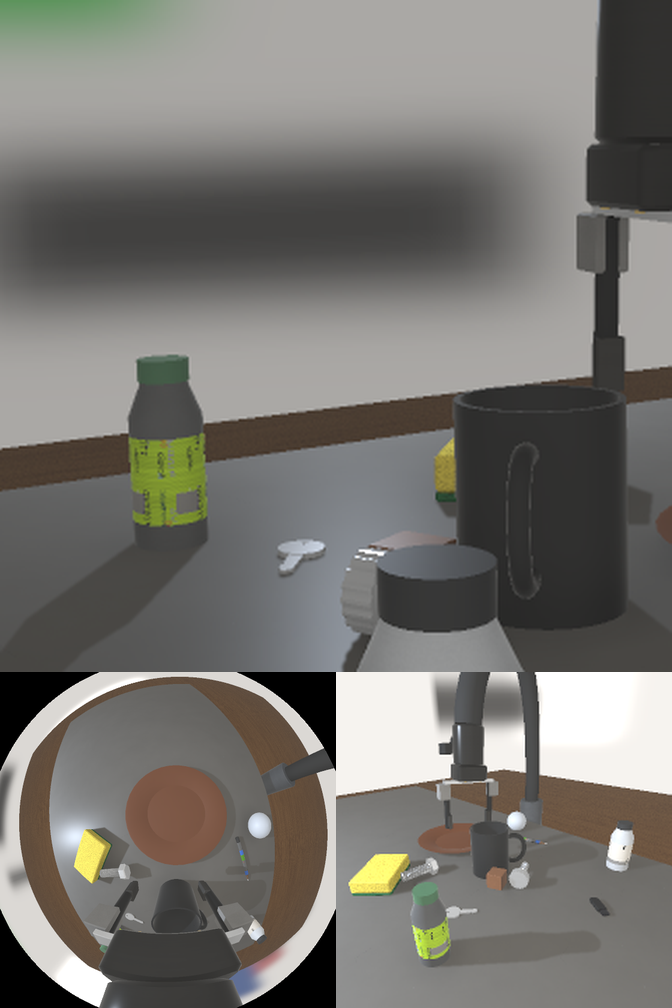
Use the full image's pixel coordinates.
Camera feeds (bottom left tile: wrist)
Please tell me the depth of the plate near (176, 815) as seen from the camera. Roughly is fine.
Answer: 22 centimeters
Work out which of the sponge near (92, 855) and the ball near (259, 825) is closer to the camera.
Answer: the ball
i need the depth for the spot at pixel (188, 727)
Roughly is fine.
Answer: 20 centimeters
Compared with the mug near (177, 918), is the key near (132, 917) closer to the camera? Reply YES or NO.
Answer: NO
